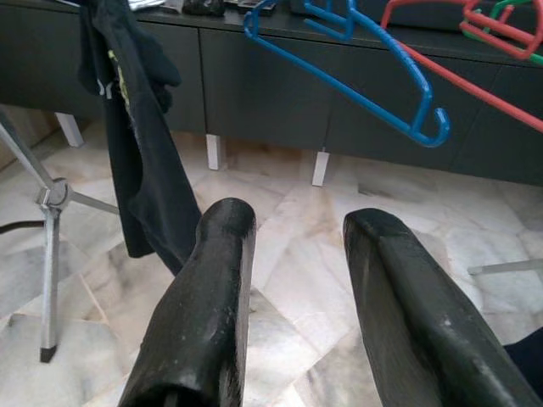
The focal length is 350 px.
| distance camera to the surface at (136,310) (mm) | 886 |
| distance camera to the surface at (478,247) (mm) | 1121 |
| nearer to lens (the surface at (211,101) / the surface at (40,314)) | surface at (40,314) |
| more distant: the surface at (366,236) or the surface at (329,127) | surface at (329,127) |
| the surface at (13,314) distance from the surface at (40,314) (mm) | 66 |
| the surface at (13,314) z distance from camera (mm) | 867 |
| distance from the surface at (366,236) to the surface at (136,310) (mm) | 927 |
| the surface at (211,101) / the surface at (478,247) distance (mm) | 965 |
